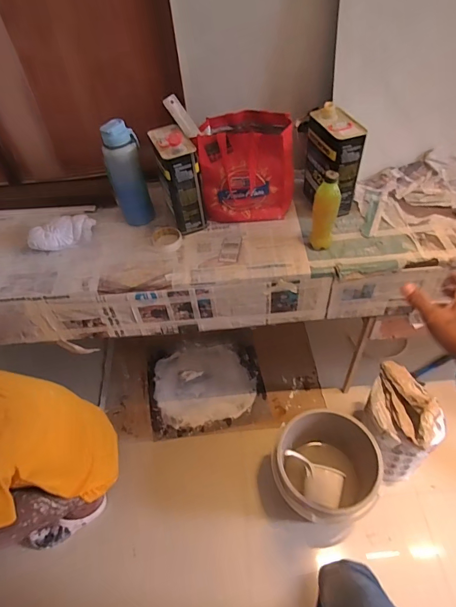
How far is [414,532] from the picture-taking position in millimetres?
1281

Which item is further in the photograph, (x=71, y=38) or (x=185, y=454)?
(x=185, y=454)

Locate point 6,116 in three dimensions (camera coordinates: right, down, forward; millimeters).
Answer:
(-678, -572, 1152)

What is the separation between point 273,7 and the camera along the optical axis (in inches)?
37.28

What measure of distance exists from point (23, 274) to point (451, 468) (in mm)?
1553

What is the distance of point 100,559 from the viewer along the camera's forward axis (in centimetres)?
135.5

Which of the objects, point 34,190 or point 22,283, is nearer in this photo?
point 22,283

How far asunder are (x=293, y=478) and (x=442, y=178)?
1.110 meters

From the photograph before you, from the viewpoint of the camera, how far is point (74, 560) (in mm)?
1366

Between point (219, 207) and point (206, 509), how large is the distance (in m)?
1.076

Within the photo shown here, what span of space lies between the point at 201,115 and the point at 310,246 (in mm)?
513

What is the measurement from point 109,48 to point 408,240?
954mm

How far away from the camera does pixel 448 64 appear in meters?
1.148

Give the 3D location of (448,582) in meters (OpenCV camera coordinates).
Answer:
(0.696, 0.884, 1.189)

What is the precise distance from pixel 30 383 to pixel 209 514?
2.588ft

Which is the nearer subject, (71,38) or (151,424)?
(71,38)

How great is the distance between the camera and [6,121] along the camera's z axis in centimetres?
116.2

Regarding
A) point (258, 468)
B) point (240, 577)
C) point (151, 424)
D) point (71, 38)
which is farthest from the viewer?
point (151, 424)

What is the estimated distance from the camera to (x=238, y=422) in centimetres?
156.6

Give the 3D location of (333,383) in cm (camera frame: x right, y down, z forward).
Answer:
(51.3, 38.7, 182.9)

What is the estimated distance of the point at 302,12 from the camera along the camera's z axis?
947 mm

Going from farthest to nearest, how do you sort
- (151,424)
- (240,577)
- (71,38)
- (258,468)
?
(151,424)
(258,468)
(240,577)
(71,38)

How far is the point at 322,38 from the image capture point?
38.61 inches
